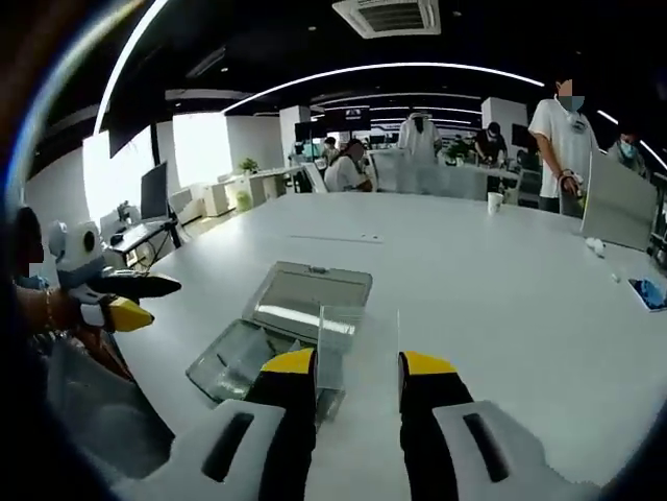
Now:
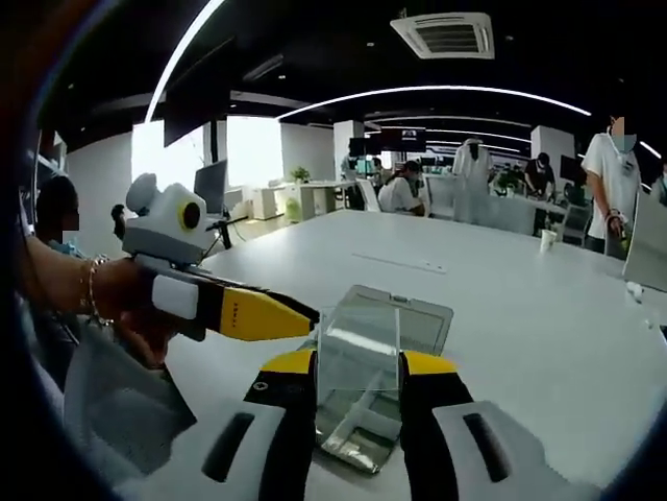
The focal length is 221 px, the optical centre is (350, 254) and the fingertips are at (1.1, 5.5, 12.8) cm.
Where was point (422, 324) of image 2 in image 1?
[341, 291]
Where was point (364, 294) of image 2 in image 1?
[286, 270]
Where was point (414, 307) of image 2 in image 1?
[332, 276]
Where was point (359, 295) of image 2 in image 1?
[282, 272]
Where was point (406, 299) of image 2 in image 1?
[325, 269]
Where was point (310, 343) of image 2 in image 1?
[238, 323]
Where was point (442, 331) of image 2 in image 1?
[362, 297]
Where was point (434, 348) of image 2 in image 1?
[354, 313]
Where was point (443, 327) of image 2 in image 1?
[363, 293]
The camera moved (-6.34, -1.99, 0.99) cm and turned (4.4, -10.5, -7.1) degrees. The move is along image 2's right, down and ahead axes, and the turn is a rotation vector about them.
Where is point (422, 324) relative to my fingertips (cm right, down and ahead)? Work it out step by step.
In image 1: (341, 291)
Lens distortion: too large to triangulate
Estimated depth: about 27.6 cm
Right of the camera: about 9.8 cm
Down from the camera: about 9.4 cm
Offset = (right, down, depth) - fingertips = (9.8, 9.4, 27.6) - (1.1, 5.5, 12.8) = (8.7, 3.9, 14.8) cm
If I closed now, would that point be between the fingertips? no
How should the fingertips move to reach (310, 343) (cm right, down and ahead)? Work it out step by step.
In image 1: (238, 323)
Lens distortion: too large to triangulate
Estimated depth: about 27.0 cm
Right of the camera: about -5.3 cm
Down from the camera: about 11.8 cm
Offset = (right, down, depth) - fingertips = (-5.3, 11.8, 27.0) - (1.1, 5.5, 12.8) = (-6.4, 6.3, 14.2) cm
If I closed now, would that point be between the fingertips? no
